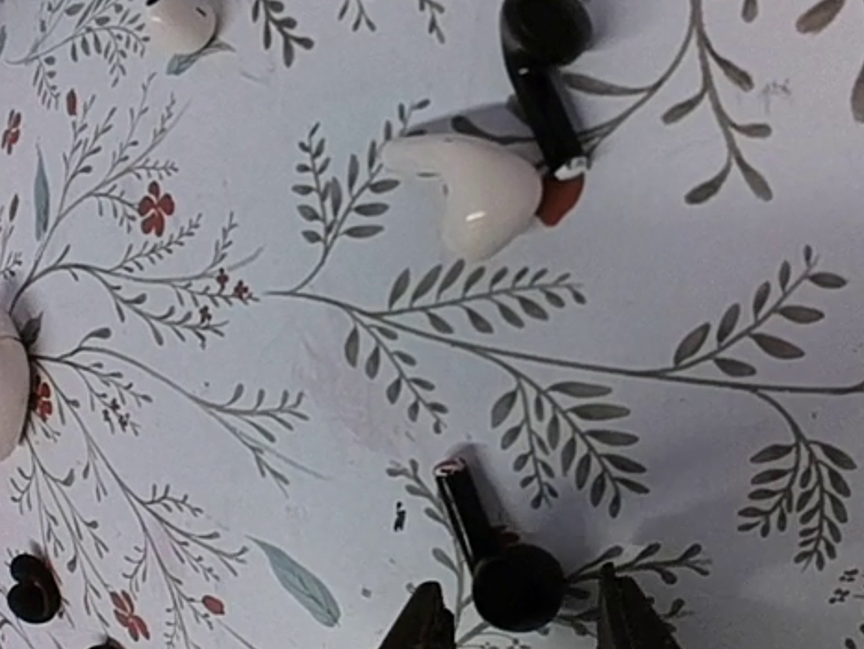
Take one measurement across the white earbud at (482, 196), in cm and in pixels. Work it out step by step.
True size ~ 1.9 cm
Endpoints: (436, 136), (513, 236)
Size in pixels = sqrt((513 - 436)**2 + (236 - 136)**2) = 126 px
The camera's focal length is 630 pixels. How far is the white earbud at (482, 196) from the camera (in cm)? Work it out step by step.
Distance from the camera = focal length * true size / size in pixels = 630 * 1.9 / 126 = 9.5 cm
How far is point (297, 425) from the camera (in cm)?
12.1
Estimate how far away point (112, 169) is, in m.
0.145
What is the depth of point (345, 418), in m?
0.116
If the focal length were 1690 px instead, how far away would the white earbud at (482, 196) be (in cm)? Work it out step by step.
Distance from the camera = focal length * true size / size in pixels = 1690 * 1.9 / 126 = 25.5 cm
